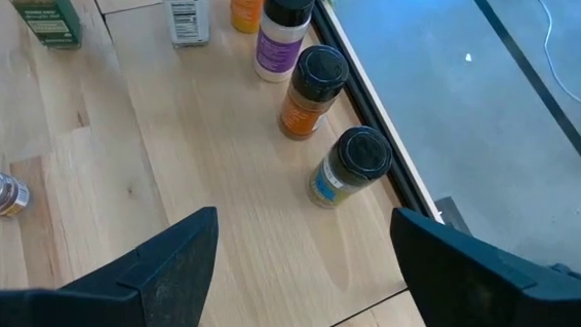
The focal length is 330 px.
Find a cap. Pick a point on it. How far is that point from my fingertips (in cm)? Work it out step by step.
Where the fingertips would meet: at (306, 221), depth ~ 10.9 cm
Cap: at (295, 11), depth ~ 28.7 cm
Forward = object depth - fingertip depth = 28.7 - 10.9 = 17.8 cm
Right of the fingertips ~ 0.7 cm
Down from the fingertips ~ -15.0 cm
Straight-line distance = sqrt(forward**2 + right**2 + down**2) = sqrt(17.8**2 + 0.7**2 + (-15.0)**2) = 23.3 cm
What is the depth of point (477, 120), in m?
1.442
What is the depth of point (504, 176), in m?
1.363
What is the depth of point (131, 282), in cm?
6.1
